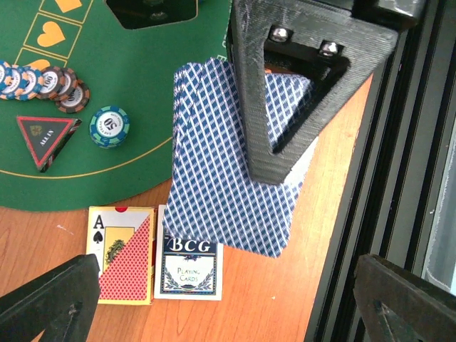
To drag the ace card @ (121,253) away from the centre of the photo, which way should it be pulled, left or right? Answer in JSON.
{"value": "left"}
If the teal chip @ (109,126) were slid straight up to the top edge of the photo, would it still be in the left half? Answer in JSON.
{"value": "yes"}
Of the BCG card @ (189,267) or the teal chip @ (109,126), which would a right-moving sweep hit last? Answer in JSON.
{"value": "the BCG card"}
